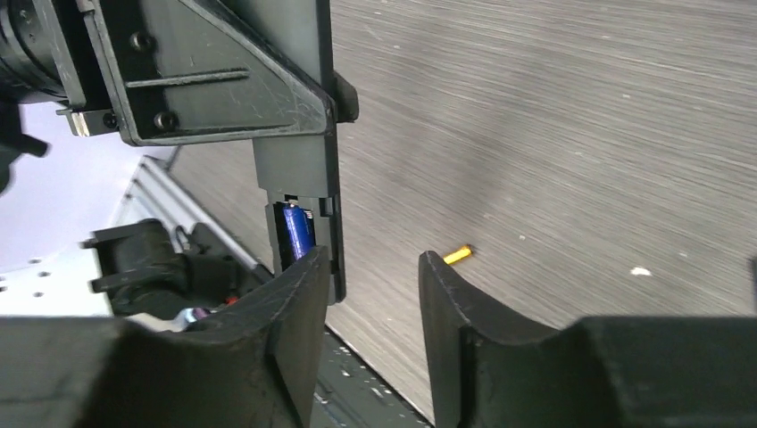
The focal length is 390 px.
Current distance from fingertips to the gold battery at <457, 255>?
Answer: 19.1 centimeters
